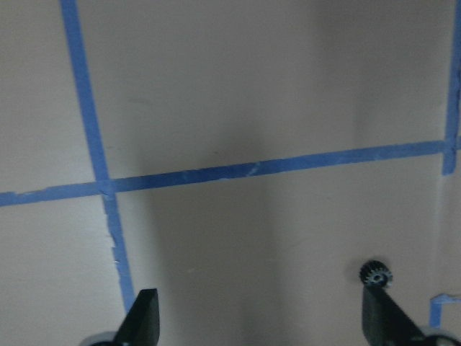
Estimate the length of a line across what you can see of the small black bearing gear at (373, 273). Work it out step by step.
Physical size ≈ 2.4 cm
Edges: (360, 272), (392, 275)
Size in the image = √((392 − 360)² + (275 − 272)²) = 32 px
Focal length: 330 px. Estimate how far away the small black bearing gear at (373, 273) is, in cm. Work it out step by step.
Distance = focal length × physical size ÷ size in the image = 330 × 2.4 ÷ 32 = 24.8 cm
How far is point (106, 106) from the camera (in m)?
0.213
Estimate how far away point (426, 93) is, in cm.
21.6
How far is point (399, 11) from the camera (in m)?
0.203
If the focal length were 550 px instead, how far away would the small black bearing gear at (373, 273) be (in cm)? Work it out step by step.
Distance = focal length × physical size ÷ size in the image = 550 × 2.4 ÷ 32 = 41.2 cm
